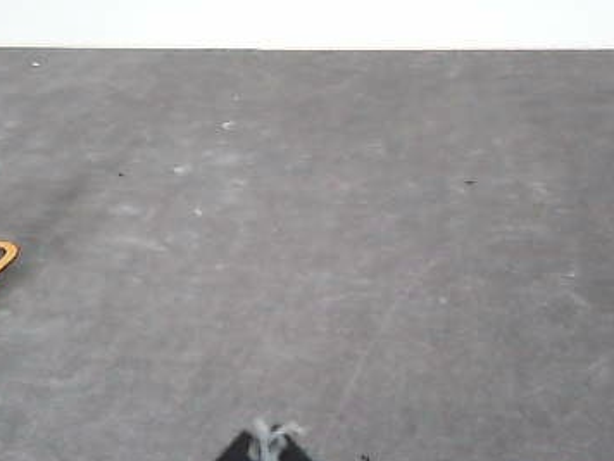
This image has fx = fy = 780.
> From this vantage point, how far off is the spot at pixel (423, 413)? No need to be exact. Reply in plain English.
I'd say 31 cm.
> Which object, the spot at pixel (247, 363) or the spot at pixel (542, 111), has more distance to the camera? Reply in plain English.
I'd go with the spot at pixel (542, 111).
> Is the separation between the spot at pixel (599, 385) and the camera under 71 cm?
yes
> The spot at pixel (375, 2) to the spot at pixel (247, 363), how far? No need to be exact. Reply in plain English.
I'd say 49 cm.
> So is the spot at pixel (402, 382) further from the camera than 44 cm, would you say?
no
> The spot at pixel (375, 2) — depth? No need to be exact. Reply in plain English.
About 73 cm.
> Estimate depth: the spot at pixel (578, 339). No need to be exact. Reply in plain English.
About 35 cm.
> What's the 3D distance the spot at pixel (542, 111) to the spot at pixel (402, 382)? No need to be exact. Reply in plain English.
That's roughly 34 cm.
